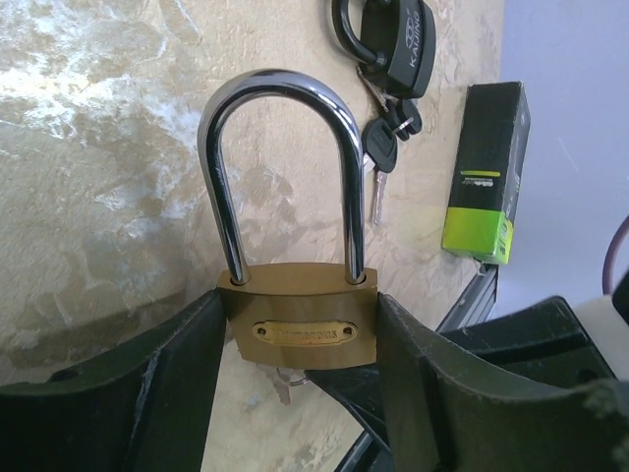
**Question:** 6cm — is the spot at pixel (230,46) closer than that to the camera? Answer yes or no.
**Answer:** no

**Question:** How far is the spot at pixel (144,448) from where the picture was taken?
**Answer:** 7.6cm

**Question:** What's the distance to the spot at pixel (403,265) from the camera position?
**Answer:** 32.8cm

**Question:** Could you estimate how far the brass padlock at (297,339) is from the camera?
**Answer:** 14.0cm

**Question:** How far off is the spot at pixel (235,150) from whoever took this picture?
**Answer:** 15.8cm

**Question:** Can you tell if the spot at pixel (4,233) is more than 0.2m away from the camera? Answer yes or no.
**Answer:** no

